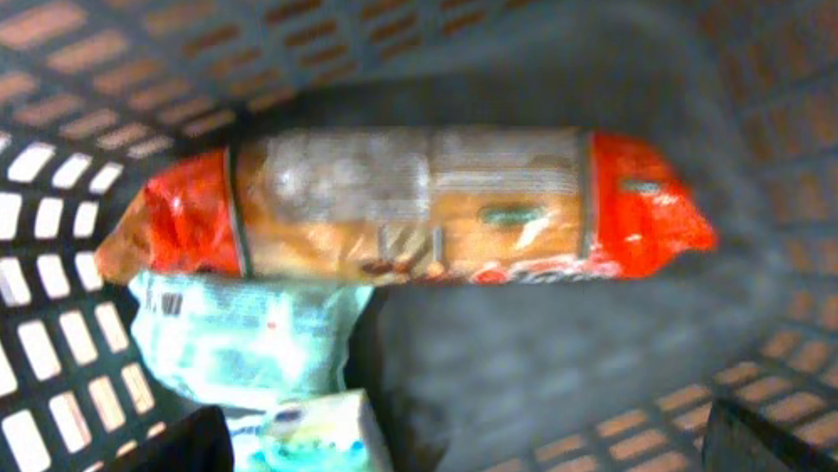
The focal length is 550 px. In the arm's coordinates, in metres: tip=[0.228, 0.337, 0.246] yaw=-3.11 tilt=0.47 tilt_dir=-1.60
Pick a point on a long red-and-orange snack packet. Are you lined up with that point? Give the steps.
Long red-and-orange snack packet: at (412, 209)
Spot straight below the gripper: (457, 305)
Gap right in the picture ≈ -0.023 m
Gap up in the picture ≈ 0.053 m
Picture right, in the arm's axes = (cos(yaw), sin(yaw)) = (cos(-3.11), sin(-3.11)) = (-1.000, -0.032)
Picture up, in the arm's axes = (-sin(yaw), cos(yaw)) = (0.032, -1.000)
Move = gap right × picture right + gap up × picture up = -0.023 × (-1.000, -0.032) + 0.053 × (0.032, -1.000) = (0.025, -0.052) m
Goal = tip + move = (0.228, 0.337) + (0.025, -0.052) = (0.253, 0.285) m
Distance to move = √(0.025² + (-0.052)²) = 0.058 m
Lined up (within 0.02 m)? 0.058 ≥ 0.02, so no
